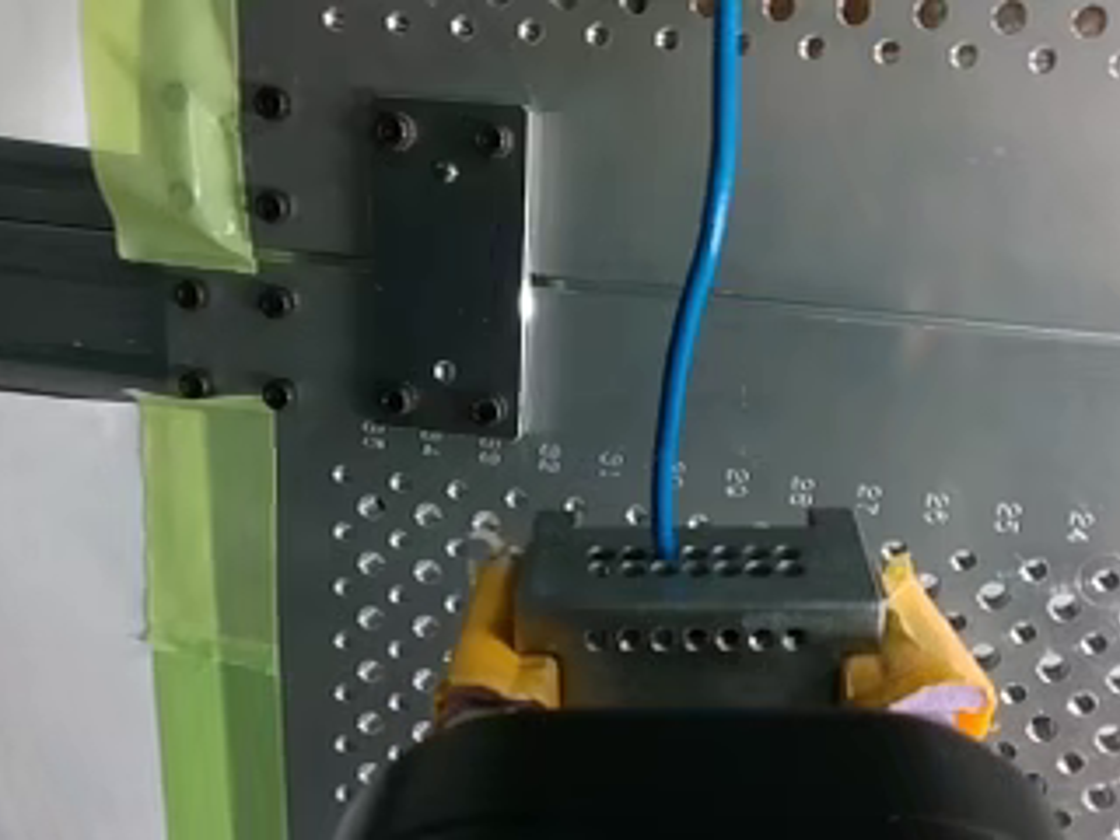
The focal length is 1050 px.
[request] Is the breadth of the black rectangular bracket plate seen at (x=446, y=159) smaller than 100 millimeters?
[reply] yes
